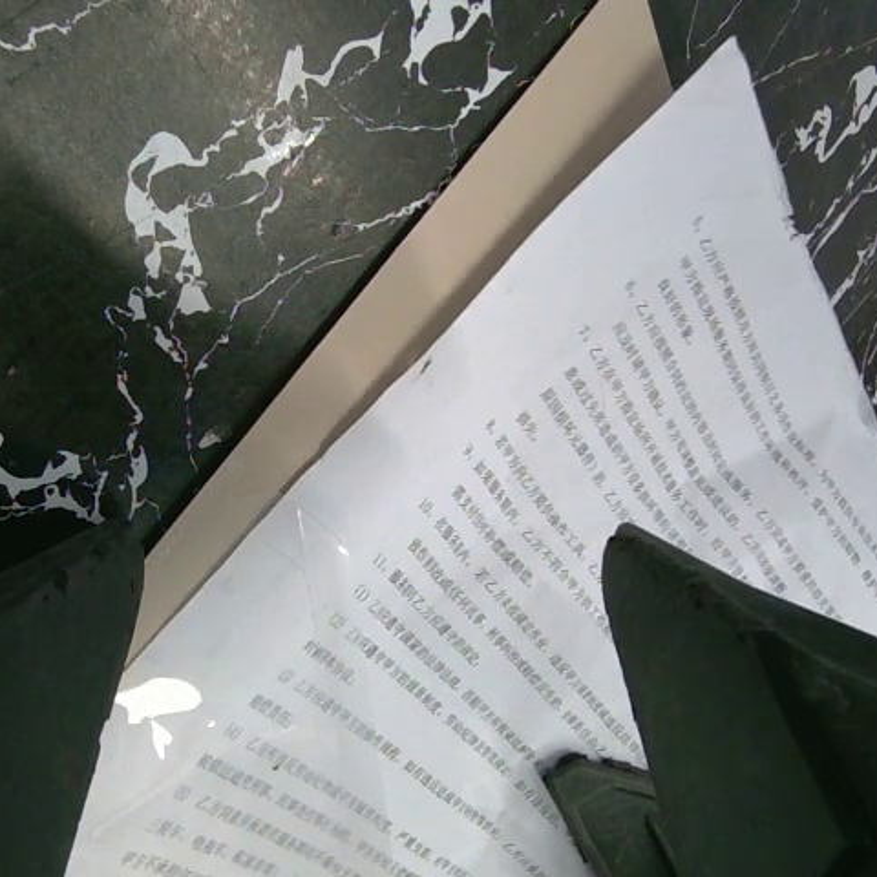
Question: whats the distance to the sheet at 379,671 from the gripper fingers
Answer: 0.071 metres.

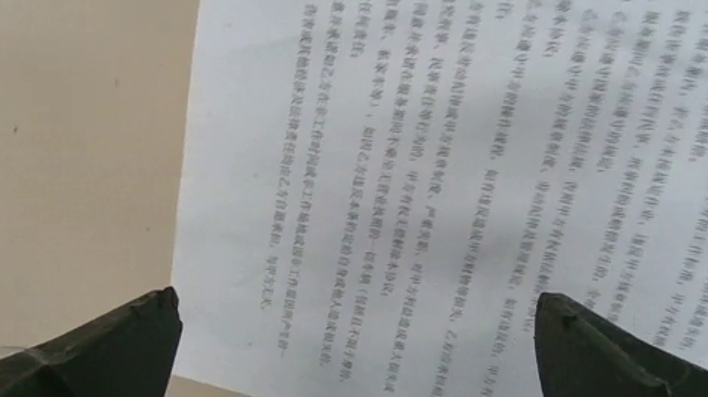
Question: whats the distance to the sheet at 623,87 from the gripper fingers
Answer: 0.121 metres.

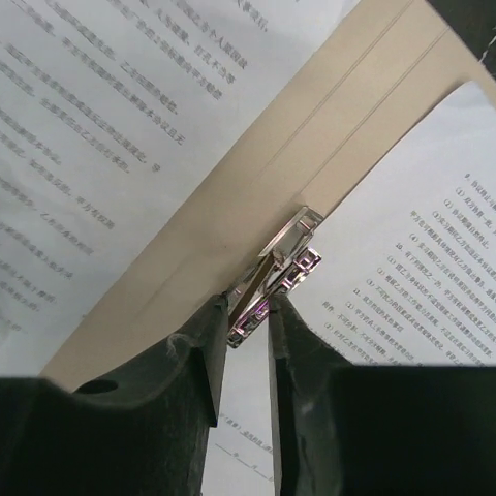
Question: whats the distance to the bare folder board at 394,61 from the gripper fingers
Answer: 0.135 metres.

